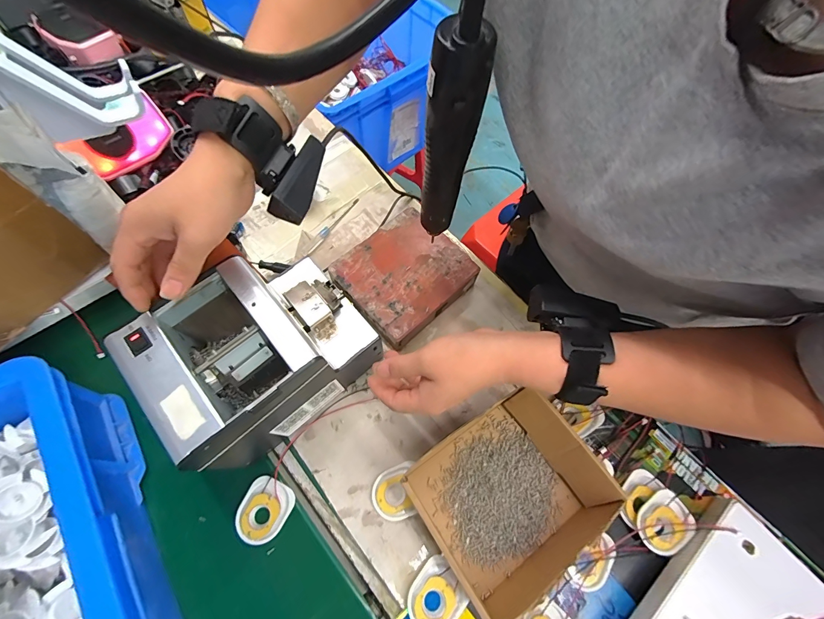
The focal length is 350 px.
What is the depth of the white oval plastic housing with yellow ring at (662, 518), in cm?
35.2
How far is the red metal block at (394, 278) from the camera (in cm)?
44.5
